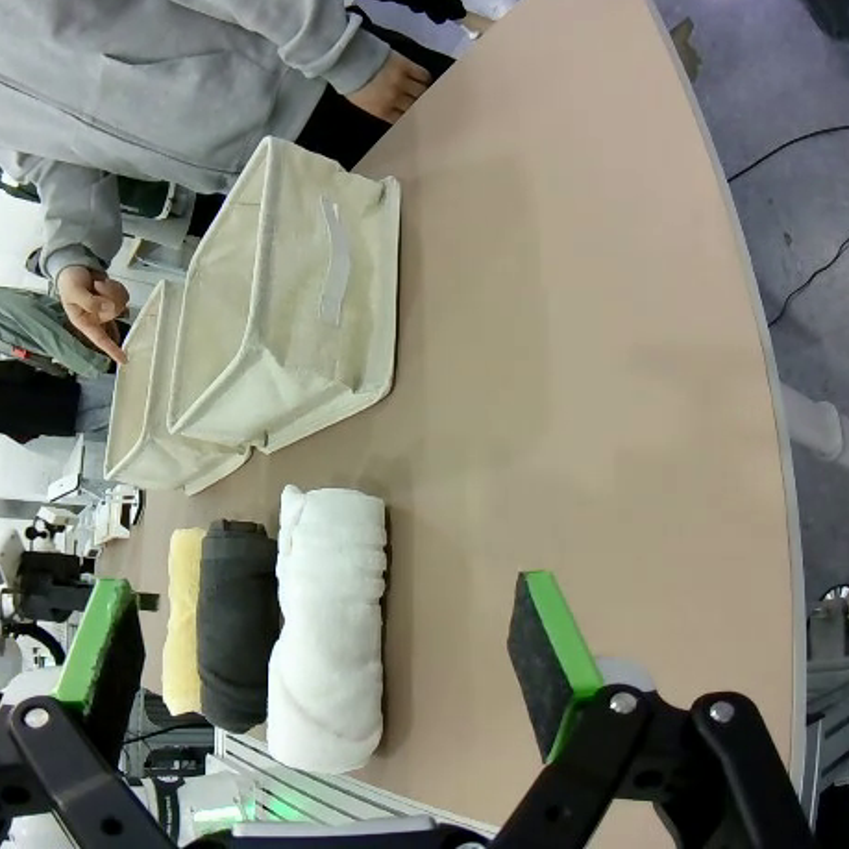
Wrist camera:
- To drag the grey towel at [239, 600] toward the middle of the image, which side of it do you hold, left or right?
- Right
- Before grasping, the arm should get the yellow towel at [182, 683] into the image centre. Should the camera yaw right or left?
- Left
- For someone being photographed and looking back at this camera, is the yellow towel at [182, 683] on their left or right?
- Right
